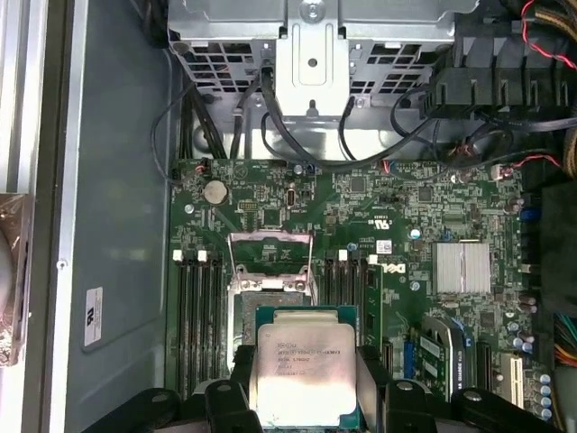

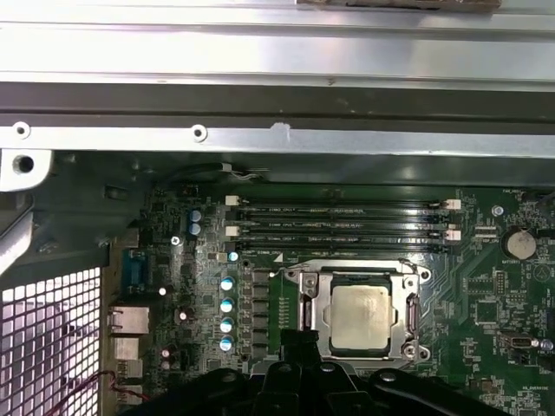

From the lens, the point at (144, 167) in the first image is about 26 centimetres away.
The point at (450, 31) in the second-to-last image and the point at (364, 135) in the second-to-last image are 11 centimetres apart.
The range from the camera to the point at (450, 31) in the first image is 24 centimetres.
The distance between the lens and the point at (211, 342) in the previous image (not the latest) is 30 centimetres.
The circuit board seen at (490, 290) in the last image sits 24 centimetres from the camera.
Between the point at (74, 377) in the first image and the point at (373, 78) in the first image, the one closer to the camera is the point at (74, 377) in the first image.
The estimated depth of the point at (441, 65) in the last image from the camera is 27 centimetres.
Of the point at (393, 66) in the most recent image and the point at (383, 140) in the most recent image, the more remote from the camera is the point at (393, 66) in the most recent image.
